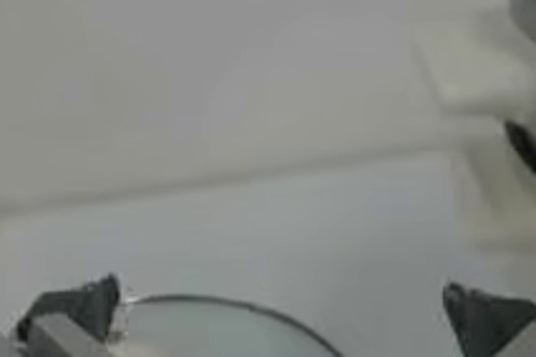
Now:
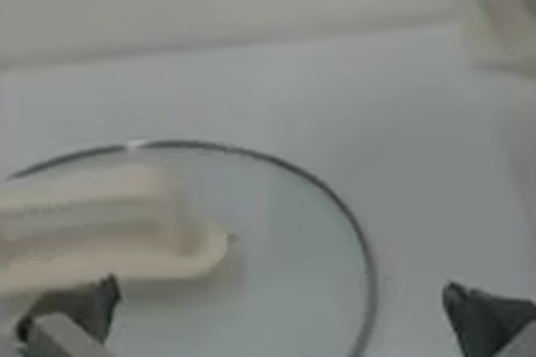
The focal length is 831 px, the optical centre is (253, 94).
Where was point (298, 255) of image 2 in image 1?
out of view
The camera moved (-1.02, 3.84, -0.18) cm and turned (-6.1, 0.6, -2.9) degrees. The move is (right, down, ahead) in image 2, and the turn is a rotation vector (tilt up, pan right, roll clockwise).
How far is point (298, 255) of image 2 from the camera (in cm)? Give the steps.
Match in image 1: out of view, so can't triangulate
Estimated depth: about 44.4 cm
